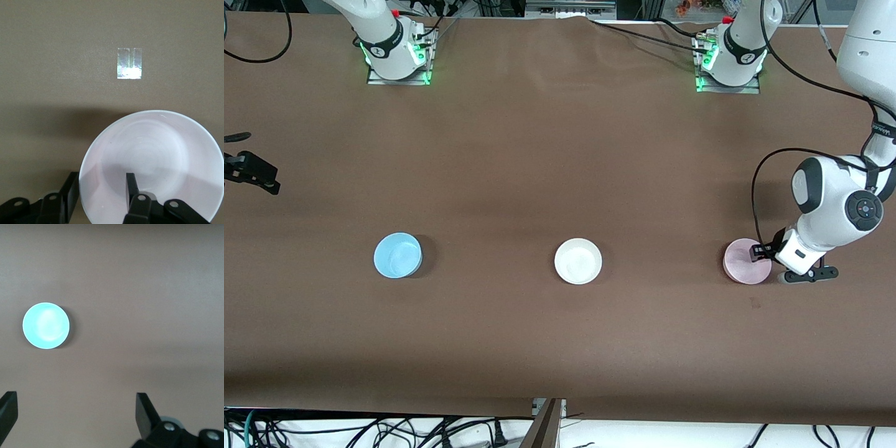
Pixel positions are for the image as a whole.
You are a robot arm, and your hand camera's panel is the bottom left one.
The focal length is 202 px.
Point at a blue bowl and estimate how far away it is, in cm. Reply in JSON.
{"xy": [46, 326], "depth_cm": 54.9}
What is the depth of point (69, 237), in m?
0.54
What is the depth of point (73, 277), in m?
0.55
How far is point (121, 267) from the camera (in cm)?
54.8
